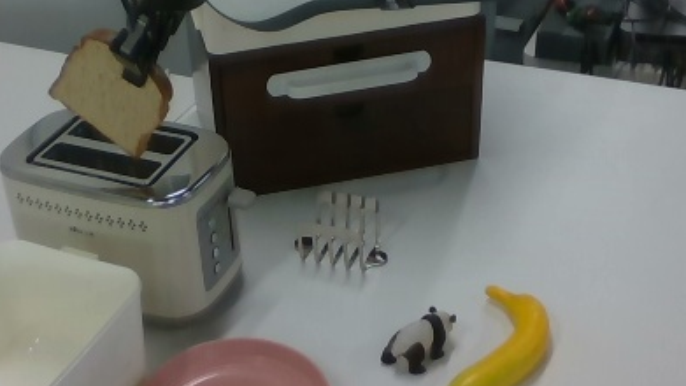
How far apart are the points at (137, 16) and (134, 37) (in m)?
0.018
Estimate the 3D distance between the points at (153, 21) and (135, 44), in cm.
2.6
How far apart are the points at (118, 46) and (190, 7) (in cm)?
7.0
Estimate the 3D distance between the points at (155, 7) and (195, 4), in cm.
3.4
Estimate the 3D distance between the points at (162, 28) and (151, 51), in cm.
3.3
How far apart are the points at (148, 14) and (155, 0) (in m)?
0.018
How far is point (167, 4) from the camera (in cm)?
89.1
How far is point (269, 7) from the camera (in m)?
0.712
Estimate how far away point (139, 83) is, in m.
1.009
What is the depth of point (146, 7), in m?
0.899
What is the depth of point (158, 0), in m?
0.889
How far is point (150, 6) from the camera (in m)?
0.895
